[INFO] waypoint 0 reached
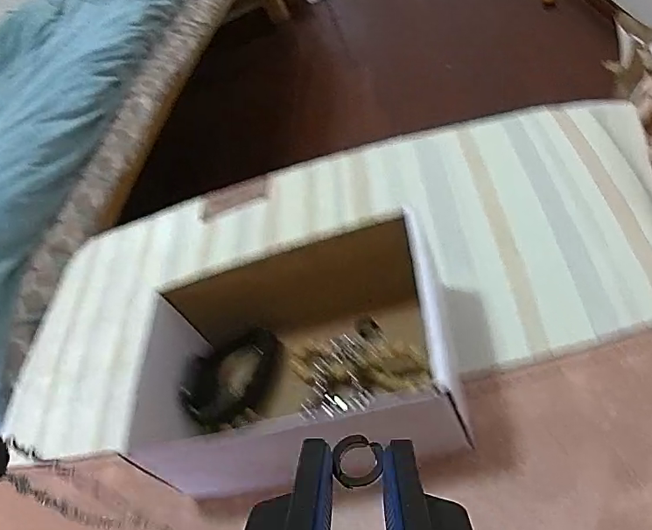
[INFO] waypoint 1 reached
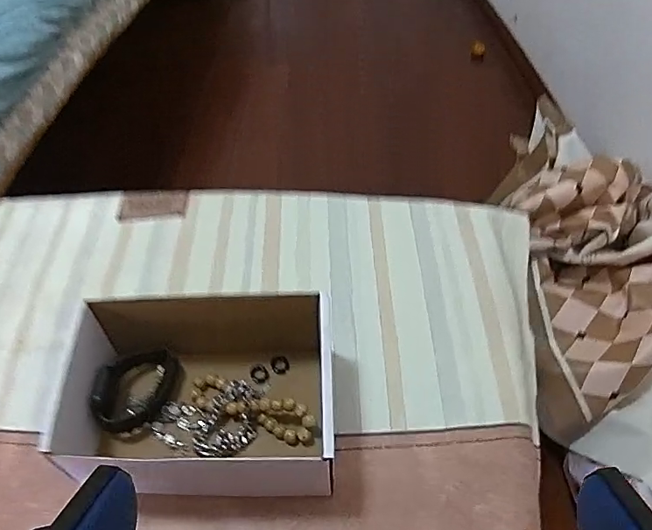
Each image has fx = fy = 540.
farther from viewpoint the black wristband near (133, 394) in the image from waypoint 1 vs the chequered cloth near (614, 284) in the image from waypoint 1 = chequered cloth
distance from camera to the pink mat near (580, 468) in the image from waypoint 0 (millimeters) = 233
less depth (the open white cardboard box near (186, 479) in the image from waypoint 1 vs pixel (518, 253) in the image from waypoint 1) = open white cardboard box near (186, 479) in the image from waypoint 1
